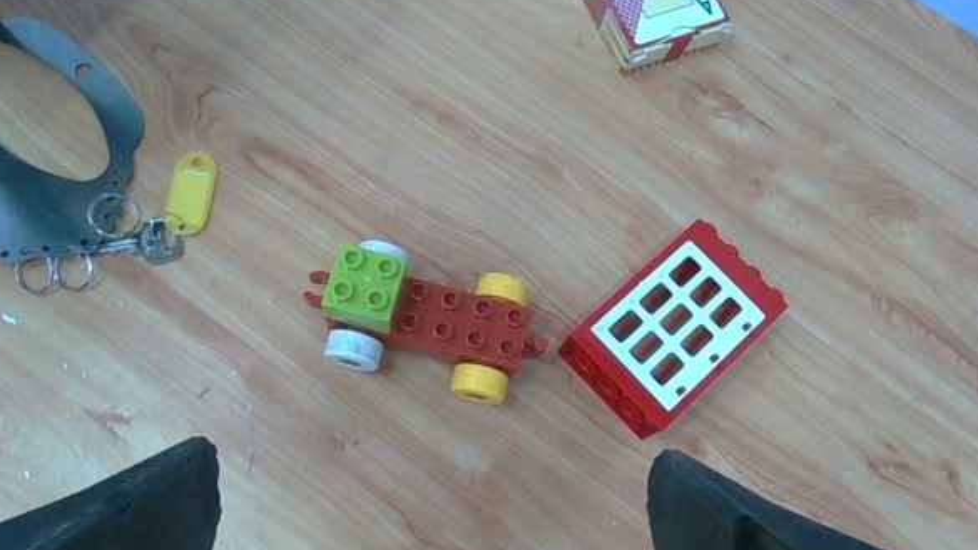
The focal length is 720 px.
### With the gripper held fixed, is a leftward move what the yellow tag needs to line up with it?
Nope.

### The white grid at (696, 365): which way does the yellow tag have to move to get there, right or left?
Right.

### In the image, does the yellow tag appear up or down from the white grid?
Up.

